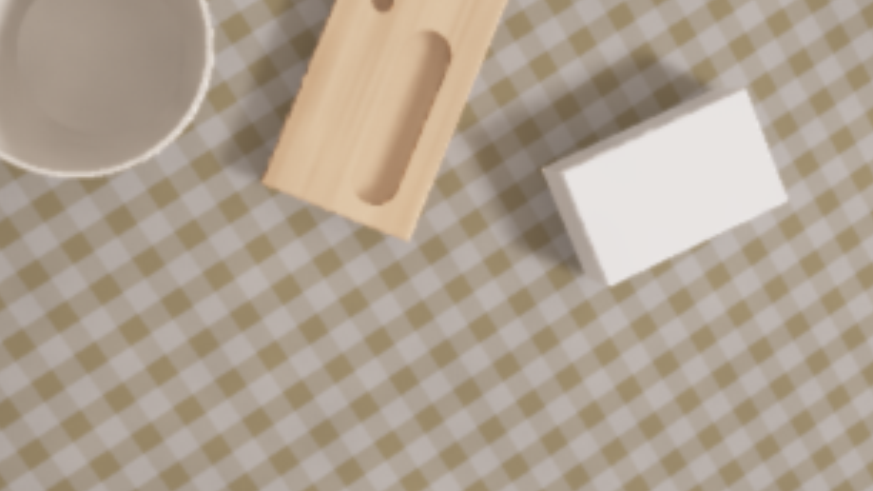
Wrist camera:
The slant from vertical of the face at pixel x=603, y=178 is 90°.
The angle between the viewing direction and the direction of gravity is 14°.
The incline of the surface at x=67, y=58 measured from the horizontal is 0°.
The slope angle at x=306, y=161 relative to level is 0°.
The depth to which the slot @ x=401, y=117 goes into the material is 5 millimeters.
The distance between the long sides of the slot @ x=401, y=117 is 15 millimeters.
